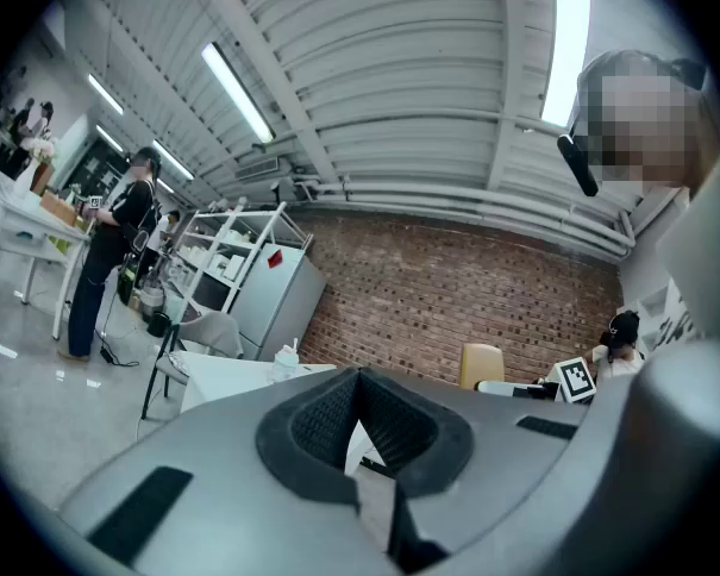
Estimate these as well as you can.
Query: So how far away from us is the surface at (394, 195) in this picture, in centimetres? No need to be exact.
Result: Close to 190 centimetres.
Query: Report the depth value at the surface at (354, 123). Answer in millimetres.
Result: 1499 millimetres, roughly.
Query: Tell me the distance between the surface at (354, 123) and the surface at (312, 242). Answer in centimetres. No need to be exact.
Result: Approximately 154 centimetres.
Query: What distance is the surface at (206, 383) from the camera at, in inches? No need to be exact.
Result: Its depth is about 16 inches.
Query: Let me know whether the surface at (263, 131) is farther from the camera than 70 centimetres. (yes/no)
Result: Yes
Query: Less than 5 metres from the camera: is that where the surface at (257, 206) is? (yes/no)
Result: Yes
